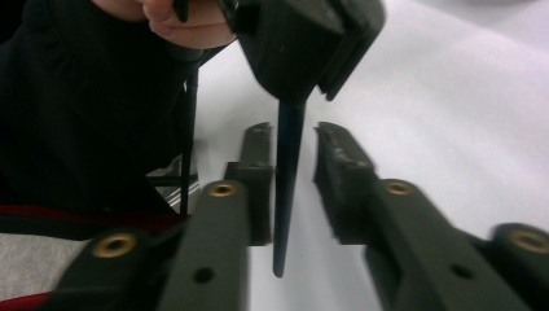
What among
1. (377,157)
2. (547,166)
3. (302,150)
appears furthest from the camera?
(302,150)

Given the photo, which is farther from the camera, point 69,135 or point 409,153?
point 69,135

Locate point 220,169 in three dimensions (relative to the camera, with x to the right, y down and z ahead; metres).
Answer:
(-0.051, 0.013, 0.269)

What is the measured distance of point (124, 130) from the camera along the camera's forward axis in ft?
0.693

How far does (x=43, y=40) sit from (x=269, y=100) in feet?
0.610

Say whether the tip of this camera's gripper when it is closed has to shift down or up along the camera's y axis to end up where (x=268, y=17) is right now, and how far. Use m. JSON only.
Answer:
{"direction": "up", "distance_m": 0.035}

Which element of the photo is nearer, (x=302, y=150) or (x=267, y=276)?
(x=267, y=276)

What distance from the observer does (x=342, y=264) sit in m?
0.161

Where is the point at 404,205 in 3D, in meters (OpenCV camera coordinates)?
(0.031, 0.012, 0.066)

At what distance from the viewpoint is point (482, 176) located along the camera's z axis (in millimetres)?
151

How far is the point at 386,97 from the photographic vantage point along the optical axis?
21.8 centimetres

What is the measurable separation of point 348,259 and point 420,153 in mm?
80

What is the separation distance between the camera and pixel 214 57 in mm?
439

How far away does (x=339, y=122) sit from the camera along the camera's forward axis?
228 mm

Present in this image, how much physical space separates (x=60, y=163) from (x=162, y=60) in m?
0.130

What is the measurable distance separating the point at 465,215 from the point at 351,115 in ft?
0.357

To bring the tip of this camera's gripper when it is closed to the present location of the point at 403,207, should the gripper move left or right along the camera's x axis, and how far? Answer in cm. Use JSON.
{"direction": "right", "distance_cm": 2.1}

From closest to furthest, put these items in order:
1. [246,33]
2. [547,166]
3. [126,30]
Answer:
[246,33] → [547,166] → [126,30]

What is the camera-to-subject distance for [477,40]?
0.679ft

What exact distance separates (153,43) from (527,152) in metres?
0.221

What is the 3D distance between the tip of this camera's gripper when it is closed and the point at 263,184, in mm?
34

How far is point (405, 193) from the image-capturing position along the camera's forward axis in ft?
0.232

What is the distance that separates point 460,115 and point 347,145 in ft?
0.445

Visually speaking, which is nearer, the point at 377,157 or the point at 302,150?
the point at 377,157

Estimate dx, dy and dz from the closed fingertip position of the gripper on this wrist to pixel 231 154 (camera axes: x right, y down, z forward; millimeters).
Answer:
(-50, -7, 161)

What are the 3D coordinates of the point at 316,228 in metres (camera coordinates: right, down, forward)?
(0.028, 0.048, 0.183)

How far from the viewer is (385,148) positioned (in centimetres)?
19.3
